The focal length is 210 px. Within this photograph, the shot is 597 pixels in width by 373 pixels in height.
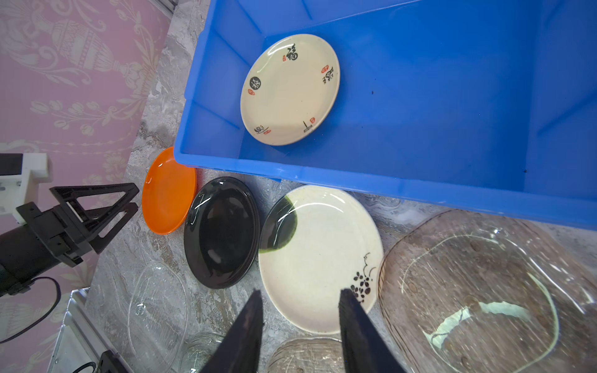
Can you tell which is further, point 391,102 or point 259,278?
point 259,278

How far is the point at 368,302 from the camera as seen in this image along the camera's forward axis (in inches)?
8.15

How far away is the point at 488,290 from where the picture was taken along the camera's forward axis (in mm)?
183

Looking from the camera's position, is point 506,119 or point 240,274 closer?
point 506,119

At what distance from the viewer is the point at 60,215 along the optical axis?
0.240 metres

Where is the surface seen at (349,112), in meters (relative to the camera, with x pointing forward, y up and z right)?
(0.262, 0.082, 0.064)

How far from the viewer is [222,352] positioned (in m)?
0.063

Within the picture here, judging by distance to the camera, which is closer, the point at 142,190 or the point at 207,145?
the point at 207,145

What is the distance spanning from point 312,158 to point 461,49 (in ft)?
0.624

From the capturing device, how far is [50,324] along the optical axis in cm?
49.0

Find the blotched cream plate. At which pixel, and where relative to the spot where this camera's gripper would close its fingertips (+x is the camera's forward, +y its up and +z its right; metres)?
[316, 255], offset (0.157, -0.030, 0.021)

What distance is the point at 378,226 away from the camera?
0.756ft

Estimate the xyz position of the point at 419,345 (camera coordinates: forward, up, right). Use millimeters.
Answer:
(197, -143, 114)

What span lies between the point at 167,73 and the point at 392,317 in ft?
1.986

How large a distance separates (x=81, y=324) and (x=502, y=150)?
794 millimetres

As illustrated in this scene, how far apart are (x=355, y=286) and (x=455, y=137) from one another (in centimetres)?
17.5

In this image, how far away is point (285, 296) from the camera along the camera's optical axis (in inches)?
10.00

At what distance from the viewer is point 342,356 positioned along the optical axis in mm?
224
